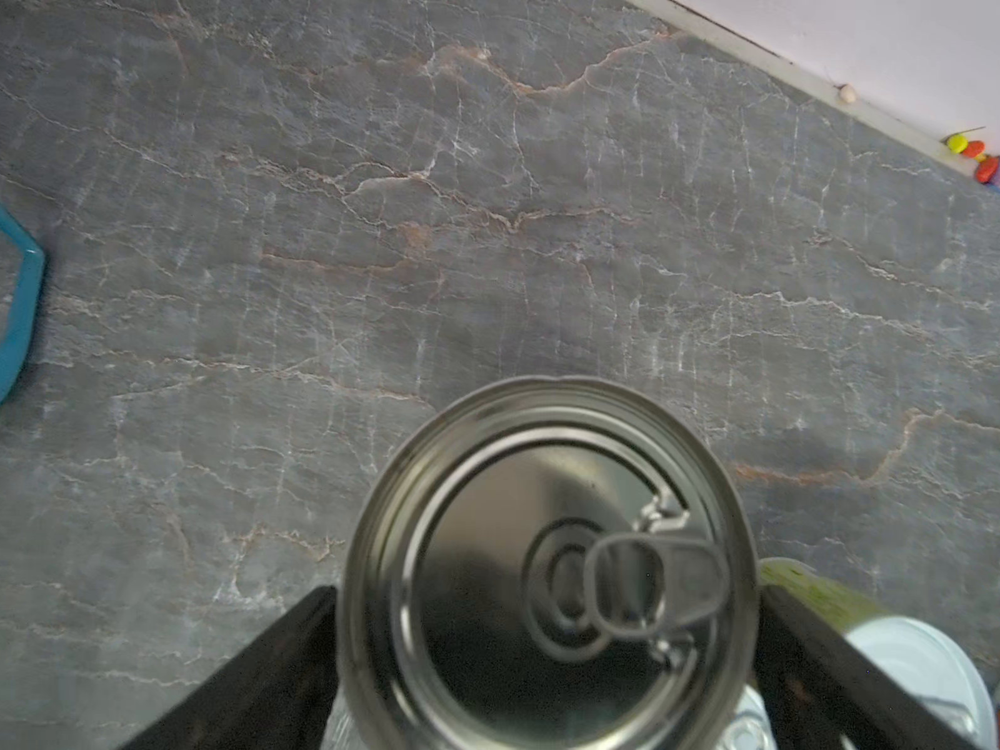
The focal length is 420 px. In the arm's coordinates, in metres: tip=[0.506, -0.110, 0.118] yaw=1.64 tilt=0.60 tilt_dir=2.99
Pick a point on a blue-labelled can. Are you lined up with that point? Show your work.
Blue-labelled can: pixel (545, 572)
Spot straight below the gripper: (541, 607)
Error right in the picture ≈ 0.000 m
Error up in the picture ≈ 0.010 m
Picture right, in the arm's axes = (cos(yaw), sin(yaw)) = (cos(1.64), sin(1.64)) = (-0.069, 0.998)
Picture up, in the arm's axes = (-sin(yaw), cos(yaw)) = (-0.998, -0.069)
Move = error right × picture right + error up × picture up = 0.000 × (-0.069, 0.998) + 0.010 × (-0.998, -0.069) = (-0.010, -0.001) m
New position = tip + move = (0.506, -0.110) + (-0.010, -0.001) = (0.496, -0.111) m
Length of the move = √((-0.010)² + (-0.001)²) = 0.010 m
Lined up (within 0.02 m)? 0.010 < 0.02, so yes
